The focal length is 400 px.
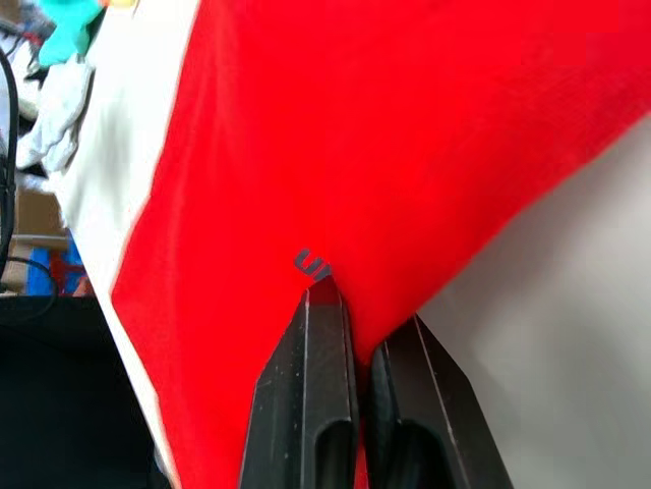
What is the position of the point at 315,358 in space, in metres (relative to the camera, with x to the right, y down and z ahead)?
(-0.002, 0.018, 0.063)

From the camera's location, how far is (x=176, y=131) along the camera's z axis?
19.5cm

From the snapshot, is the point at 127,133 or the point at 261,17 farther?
the point at 127,133

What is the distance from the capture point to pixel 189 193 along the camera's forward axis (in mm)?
174

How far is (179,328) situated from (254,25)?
0.388 ft

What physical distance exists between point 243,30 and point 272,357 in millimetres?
125

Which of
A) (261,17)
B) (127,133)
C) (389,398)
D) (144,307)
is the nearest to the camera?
(389,398)

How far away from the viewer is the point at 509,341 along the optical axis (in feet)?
0.260

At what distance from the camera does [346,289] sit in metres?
0.072

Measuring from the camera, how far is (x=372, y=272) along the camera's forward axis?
72mm

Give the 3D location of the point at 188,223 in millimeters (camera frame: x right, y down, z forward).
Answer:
(-59, -8, 170)

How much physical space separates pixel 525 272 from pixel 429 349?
0.026 metres

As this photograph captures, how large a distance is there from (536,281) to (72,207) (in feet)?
1.387

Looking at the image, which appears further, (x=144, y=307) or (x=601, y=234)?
(x=144, y=307)

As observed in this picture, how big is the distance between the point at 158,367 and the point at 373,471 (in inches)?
5.47

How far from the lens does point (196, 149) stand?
0.566 ft

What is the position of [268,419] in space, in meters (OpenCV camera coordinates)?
(-0.009, 0.026, 0.058)

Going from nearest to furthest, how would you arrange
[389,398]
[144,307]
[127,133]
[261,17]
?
1. [389,398]
2. [261,17]
3. [144,307]
4. [127,133]

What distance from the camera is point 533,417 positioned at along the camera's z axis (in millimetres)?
77

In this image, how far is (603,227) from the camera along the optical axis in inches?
2.69

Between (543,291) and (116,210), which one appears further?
(116,210)

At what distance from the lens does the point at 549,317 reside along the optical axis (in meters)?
0.075

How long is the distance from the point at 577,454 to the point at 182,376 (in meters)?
0.129
